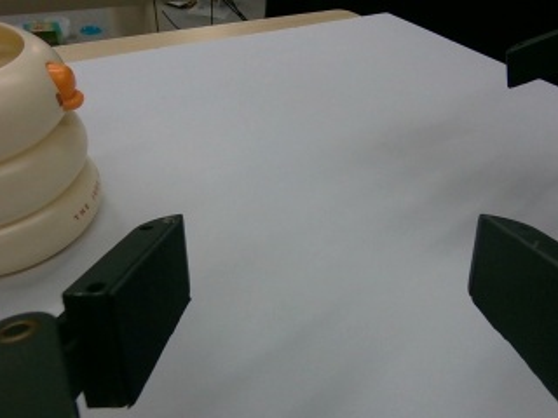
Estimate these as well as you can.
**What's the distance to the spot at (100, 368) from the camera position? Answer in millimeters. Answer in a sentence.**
The spot at (100, 368) appears at a camera distance of 70 millimeters.

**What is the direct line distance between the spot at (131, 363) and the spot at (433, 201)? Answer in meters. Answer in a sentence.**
The real-world distance between the spot at (131, 363) and the spot at (433, 201) is approximately 0.259 meters.

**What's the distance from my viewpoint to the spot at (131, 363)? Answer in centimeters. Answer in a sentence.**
The distance from the camera to the spot at (131, 363) is 7.1 centimeters.

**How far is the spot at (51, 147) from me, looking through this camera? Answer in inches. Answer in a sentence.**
In camera coordinates, the spot at (51, 147) has a depth of 7.2 inches.

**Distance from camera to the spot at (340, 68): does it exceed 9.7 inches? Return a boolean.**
True

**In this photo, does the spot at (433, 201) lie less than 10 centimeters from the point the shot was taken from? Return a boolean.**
False

